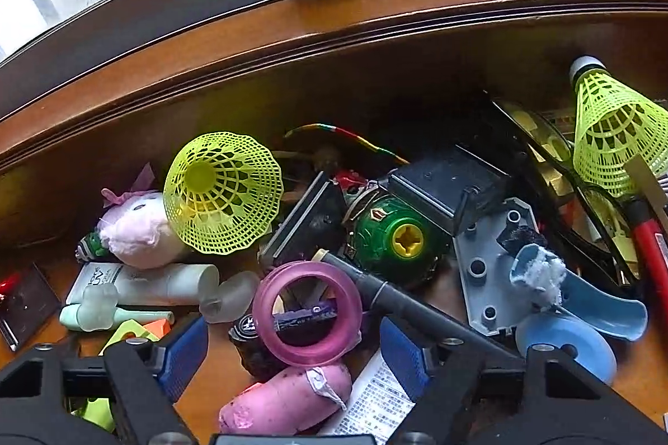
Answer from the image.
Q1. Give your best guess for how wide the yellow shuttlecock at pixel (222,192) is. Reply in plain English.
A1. To fit around the yellow shuttlecock at pixel (222,192), the fingers should spread 0.060m.

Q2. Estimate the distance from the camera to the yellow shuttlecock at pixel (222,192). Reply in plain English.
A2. Relative to the camera, the yellow shuttlecock at pixel (222,192) sits at a depth of 0.223m.

